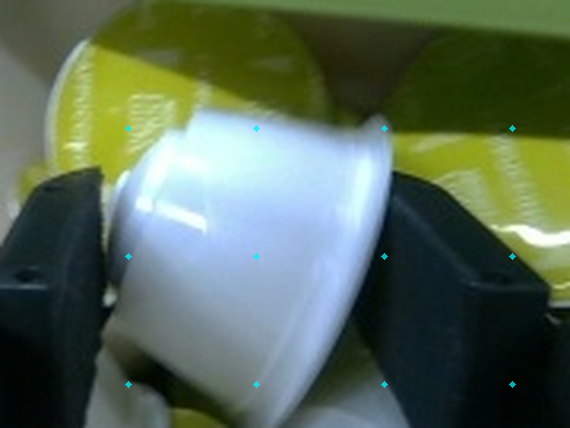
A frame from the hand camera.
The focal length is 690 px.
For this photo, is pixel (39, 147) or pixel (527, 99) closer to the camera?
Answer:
pixel (527, 99)
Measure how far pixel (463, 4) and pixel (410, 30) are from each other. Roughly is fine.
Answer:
approx. 39 millimetres
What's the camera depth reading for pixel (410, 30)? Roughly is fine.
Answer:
approx. 130 millimetres
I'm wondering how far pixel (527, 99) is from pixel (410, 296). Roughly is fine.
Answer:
approx. 48 millimetres
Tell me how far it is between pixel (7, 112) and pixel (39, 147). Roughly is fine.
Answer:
approx. 12 millimetres
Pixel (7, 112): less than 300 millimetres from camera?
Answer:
yes
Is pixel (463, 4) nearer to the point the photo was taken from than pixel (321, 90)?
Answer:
yes
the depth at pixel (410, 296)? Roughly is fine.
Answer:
approx. 86 millimetres
